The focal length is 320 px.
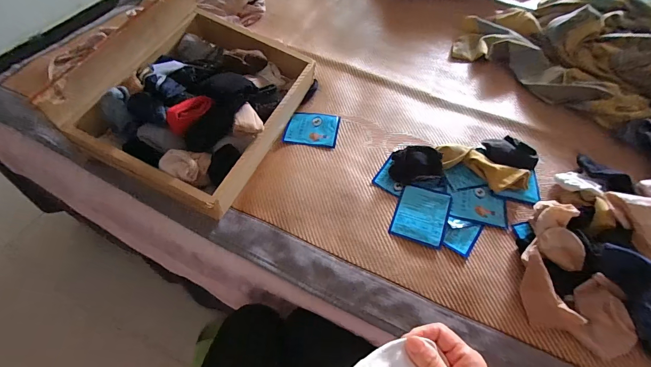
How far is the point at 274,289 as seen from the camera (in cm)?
52.7

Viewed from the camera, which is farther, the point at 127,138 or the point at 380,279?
the point at 127,138

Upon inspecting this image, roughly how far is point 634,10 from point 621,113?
31.5 cm

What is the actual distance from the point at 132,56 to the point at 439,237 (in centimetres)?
63.6

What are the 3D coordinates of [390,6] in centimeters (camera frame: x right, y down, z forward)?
(19.0, -52.0, 92.7)

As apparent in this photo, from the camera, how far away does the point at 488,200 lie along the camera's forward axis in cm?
56.2

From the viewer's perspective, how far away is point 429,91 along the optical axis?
0.740 metres

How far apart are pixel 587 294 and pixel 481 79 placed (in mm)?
525

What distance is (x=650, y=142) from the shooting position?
1.976 ft

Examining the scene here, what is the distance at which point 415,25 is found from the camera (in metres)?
0.867

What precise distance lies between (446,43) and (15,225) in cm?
138.5

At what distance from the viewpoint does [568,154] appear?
63.9 cm

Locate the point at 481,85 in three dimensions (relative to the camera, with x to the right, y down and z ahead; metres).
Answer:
(0.378, -0.239, 0.767)

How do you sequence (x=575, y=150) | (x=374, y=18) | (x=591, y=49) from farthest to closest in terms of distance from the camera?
(x=374, y=18), (x=591, y=49), (x=575, y=150)

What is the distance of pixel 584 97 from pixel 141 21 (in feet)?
2.972

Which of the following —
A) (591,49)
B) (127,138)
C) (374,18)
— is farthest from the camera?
(374,18)

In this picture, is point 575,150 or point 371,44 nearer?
point 575,150

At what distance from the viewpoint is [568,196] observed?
556 millimetres

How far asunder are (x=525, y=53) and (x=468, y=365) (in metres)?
0.740

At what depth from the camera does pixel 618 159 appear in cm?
61.4

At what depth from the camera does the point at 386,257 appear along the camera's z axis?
20.26 inches

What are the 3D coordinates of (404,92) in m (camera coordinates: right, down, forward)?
(0.183, -0.211, 0.730)

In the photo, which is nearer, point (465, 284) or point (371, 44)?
point (465, 284)
